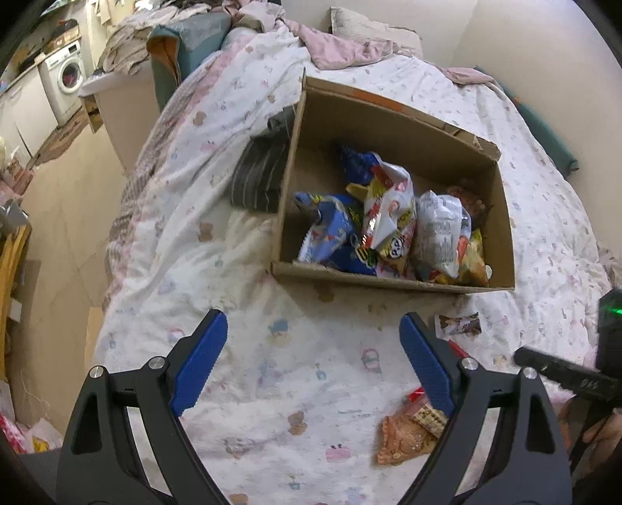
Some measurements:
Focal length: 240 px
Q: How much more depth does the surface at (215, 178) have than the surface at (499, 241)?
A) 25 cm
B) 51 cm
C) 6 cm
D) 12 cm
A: C) 6 cm
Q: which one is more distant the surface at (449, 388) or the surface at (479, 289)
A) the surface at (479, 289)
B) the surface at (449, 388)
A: A) the surface at (479, 289)
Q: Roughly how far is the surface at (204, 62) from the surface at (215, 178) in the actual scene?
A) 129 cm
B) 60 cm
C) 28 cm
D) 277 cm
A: C) 28 cm
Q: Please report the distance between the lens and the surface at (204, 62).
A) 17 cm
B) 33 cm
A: B) 33 cm
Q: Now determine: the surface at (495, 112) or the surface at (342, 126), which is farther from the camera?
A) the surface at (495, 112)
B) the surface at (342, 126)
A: A) the surface at (495, 112)
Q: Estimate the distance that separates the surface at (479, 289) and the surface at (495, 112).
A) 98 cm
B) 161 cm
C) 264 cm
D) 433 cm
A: A) 98 cm
